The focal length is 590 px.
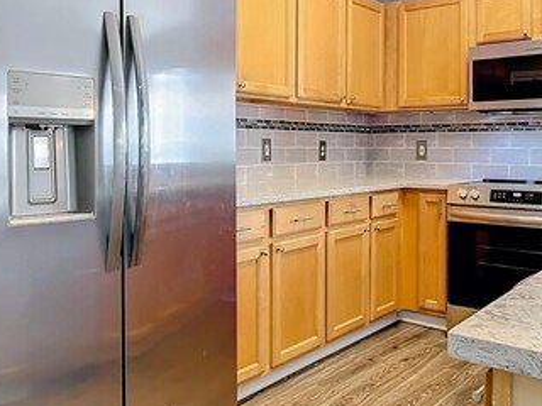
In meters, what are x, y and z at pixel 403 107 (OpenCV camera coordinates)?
(0.90, -0.66, 3.99)

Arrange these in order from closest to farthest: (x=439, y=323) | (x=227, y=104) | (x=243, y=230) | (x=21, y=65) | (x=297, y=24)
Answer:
(x=21, y=65)
(x=227, y=104)
(x=243, y=230)
(x=297, y=24)
(x=439, y=323)

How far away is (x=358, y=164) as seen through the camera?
4.37 meters

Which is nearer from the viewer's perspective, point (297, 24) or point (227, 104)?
point (227, 104)

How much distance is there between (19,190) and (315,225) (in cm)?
171

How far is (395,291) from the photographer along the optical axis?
12.4 ft

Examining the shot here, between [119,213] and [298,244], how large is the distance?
4.41 feet

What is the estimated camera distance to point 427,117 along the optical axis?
4.24 m

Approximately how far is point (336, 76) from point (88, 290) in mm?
2302

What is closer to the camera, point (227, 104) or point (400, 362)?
point (227, 104)

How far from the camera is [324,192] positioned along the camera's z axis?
10.1 feet

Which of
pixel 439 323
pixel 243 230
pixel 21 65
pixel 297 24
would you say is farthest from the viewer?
pixel 439 323

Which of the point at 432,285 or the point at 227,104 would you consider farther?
the point at 432,285

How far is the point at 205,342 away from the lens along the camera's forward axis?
2.08 metres

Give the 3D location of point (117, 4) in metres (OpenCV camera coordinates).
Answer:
(-0.46, -0.60, 1.70)

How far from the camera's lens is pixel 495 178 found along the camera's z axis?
3.92 meters

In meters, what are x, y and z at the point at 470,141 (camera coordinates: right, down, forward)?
(1.35, -0.43, 4.05)

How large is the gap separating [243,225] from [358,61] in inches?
67.0

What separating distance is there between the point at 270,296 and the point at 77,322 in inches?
48.7

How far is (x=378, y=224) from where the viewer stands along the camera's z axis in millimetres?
3541

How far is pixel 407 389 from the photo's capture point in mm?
2845

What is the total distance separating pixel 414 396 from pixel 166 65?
73.8 inches

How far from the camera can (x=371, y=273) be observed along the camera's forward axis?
3.52m
